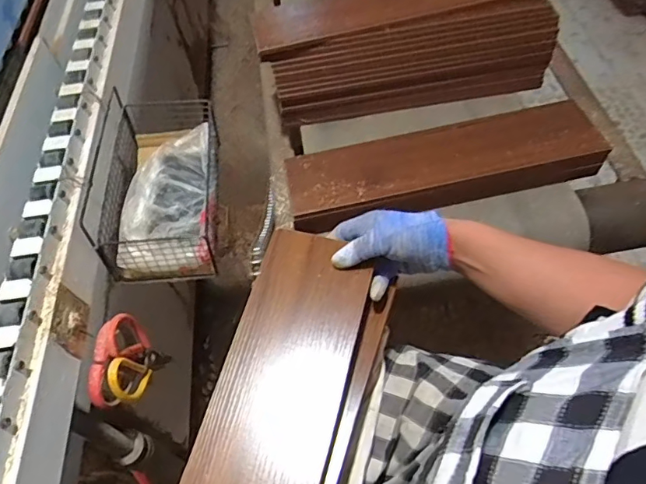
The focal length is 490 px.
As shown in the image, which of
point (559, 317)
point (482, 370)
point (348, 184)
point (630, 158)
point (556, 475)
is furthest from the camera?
point (630, 158)

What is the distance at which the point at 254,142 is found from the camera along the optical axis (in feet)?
6.470

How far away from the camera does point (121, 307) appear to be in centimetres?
114.5

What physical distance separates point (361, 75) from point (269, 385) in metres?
0.574

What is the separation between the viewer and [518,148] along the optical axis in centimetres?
73.6

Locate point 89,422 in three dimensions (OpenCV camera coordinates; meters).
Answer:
(-0.265, 0.206, 0.556)

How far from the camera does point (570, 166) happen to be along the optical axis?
2.426 feet

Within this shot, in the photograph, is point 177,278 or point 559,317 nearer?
point 559,317

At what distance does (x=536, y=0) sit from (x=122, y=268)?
77.1 centimetres

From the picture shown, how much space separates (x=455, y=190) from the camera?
73.2 cm

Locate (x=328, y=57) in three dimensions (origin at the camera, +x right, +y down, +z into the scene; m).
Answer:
(0.008, -0.304, 0.804)

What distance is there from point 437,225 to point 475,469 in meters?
0.250

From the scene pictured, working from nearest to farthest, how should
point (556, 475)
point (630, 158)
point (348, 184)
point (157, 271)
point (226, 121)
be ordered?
point (556, 475) → point (157, 271) → point (348, 184) → point (630, 158) → point (226, 121)

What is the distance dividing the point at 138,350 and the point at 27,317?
0.601 ft

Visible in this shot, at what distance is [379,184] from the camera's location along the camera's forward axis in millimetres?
736

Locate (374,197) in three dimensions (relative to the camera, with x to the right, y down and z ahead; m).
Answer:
(0.075, -0.065, 0.707)

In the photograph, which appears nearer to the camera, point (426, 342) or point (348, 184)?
point (348, 184)

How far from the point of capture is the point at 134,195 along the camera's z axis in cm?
71.1

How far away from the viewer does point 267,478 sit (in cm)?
43.0

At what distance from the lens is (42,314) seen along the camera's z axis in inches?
18.83

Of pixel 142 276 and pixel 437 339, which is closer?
pixel 142 276

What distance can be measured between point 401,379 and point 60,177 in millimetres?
450

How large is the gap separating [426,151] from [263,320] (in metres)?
0.407
